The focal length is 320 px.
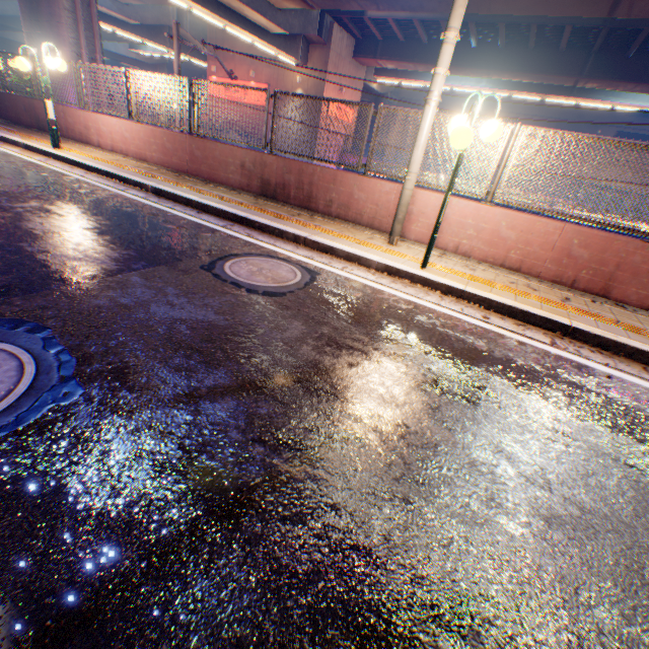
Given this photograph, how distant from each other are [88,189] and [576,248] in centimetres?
935

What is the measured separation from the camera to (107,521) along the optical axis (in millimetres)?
1473

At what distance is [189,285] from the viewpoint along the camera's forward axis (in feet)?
12.1

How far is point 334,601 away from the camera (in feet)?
4.48

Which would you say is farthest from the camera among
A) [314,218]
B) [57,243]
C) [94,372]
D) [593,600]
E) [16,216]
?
[314,218]

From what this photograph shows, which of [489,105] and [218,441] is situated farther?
[489,105]

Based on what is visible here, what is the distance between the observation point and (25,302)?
2.84 m

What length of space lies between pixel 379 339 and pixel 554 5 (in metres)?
18.0

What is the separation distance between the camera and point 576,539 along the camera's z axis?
181cm

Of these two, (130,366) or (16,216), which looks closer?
(130,366)

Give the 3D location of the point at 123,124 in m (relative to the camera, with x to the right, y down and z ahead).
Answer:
(-6.04, -6.01, 9.73)

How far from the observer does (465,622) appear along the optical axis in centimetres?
138

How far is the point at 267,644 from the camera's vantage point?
3.98 ft

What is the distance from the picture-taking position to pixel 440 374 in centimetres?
302

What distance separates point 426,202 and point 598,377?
421 centimetres

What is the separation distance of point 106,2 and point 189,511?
115 ft

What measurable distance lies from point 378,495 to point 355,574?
1.42 feet

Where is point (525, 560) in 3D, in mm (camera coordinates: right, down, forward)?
(1030, 1206, 1660)

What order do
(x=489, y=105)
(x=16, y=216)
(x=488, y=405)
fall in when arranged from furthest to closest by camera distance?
1. (x=489, y=105)
2. (x=16, y=216)
3. (x=488, y=405)

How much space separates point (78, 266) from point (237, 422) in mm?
2952

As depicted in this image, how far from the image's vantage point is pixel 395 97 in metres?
52.9

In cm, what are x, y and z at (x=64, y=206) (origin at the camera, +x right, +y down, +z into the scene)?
(-435, -198, 543)

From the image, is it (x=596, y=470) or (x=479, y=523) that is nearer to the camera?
(x=479, y=523)
